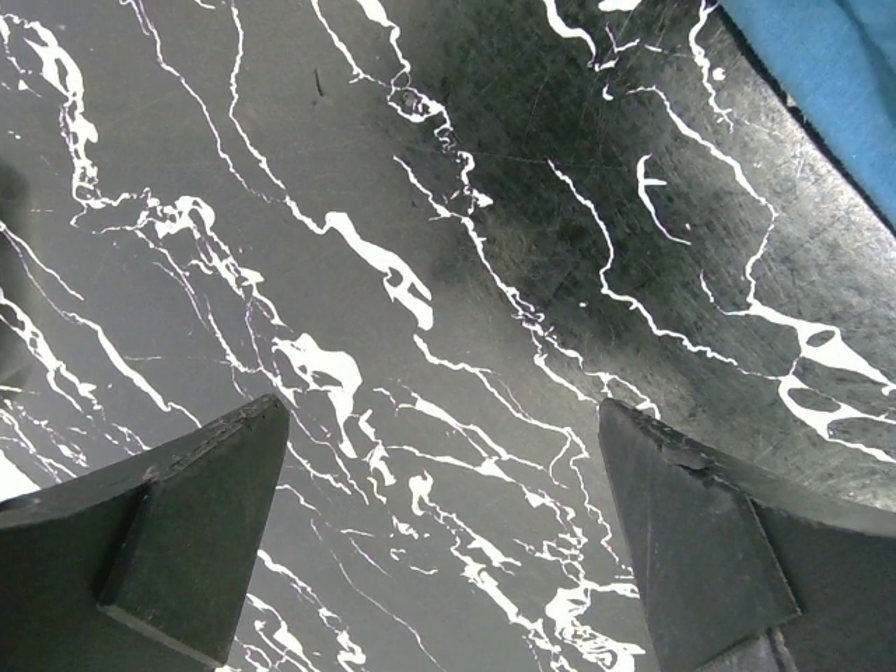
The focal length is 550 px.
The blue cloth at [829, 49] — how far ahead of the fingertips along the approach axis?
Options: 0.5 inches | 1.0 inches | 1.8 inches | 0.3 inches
1.8 inches
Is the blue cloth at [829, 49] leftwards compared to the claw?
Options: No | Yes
No
